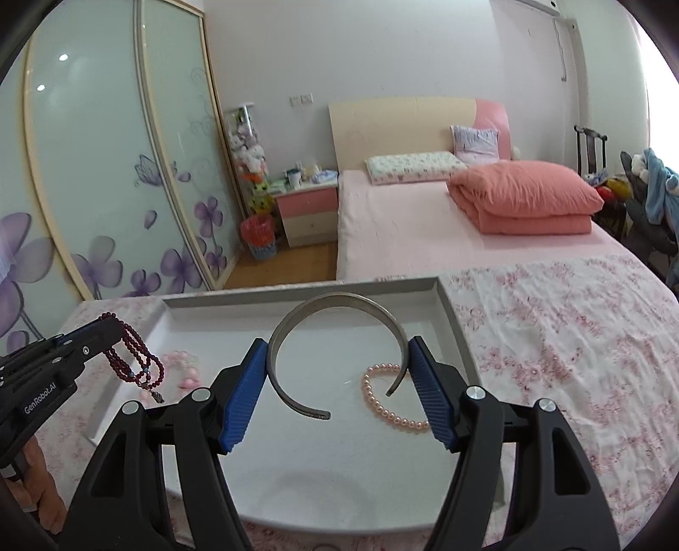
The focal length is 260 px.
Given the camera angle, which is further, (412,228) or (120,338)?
(412,228)

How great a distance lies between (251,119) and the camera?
65.48 inches

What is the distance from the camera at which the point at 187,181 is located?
1.362 m

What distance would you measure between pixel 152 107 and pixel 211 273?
114.2cm

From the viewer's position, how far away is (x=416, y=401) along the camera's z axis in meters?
0.172

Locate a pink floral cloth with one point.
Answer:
(573, 339)

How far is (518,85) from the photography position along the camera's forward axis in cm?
141.3

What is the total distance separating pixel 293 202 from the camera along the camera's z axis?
1.800m

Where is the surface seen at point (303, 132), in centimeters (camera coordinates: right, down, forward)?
(-27.9, -112.4, 182.7)

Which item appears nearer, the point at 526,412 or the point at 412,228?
the point at 526,412

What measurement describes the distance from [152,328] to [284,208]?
1.678 meters

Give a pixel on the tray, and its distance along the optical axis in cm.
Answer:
(450, 322), 20.4 cm

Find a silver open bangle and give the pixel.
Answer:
(335,301)

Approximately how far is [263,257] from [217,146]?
985 mm

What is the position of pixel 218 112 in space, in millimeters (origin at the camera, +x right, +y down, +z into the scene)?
(-985, -1326, 1667)

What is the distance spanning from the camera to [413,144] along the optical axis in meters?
1.779

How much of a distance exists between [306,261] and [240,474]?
5.568 ft

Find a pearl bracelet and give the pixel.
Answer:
(381, 409)

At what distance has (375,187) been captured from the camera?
153.6 centimetres

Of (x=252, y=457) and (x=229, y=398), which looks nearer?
(x=229, y=398)

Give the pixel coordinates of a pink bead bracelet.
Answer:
(185,367)

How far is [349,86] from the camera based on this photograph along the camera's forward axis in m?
1.612
